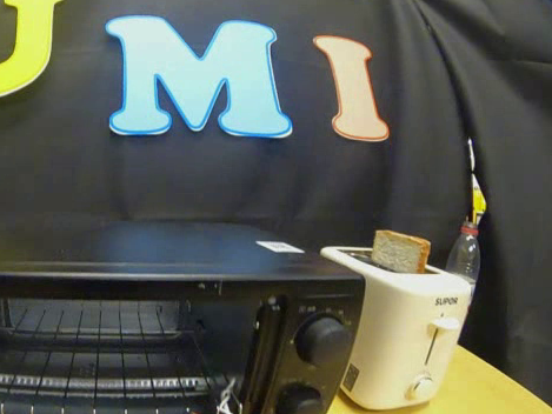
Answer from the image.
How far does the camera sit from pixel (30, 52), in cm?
roughly 53.4 cm
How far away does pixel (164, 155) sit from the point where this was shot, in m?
roughly 0.643 m
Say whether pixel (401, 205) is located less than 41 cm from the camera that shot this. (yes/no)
no
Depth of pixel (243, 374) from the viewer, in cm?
roughly 23.6 cm
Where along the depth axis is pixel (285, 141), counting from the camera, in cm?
roughly 74.6 cm
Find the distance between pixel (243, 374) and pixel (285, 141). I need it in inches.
roughly 22.8 in
